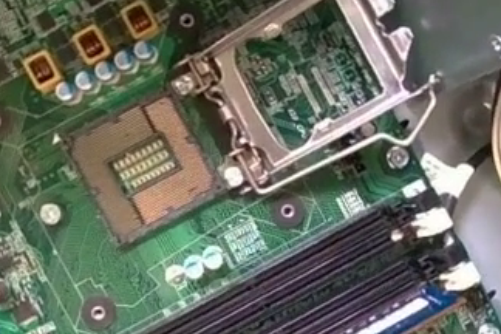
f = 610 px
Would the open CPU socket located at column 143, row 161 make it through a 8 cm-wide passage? yes
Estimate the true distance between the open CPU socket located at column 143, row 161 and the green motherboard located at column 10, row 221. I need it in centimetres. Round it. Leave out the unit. 5
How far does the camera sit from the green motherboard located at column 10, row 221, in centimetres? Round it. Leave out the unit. 21
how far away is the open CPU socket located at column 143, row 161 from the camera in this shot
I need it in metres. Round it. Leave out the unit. 0.21
